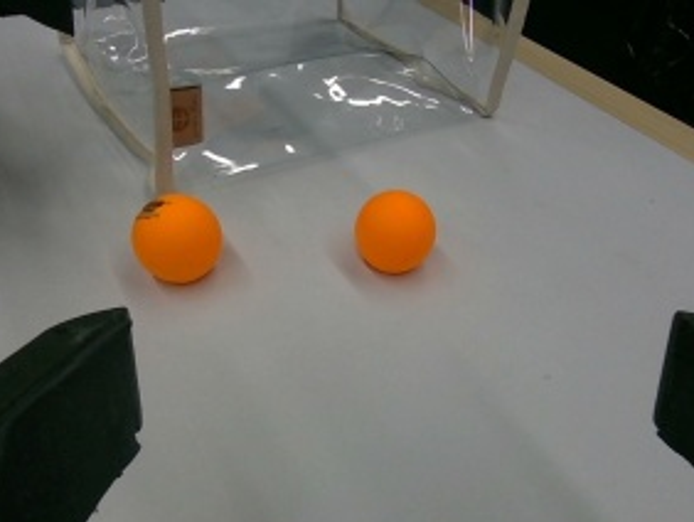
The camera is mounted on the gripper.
From the lens, the small label at (188, 97) is about 26.1cm away.
The real width of the orange ball at (175, 232) is roughly 3.9cm.
The orange ball at (175, 232) appears at a camera distance of 22.9cm.
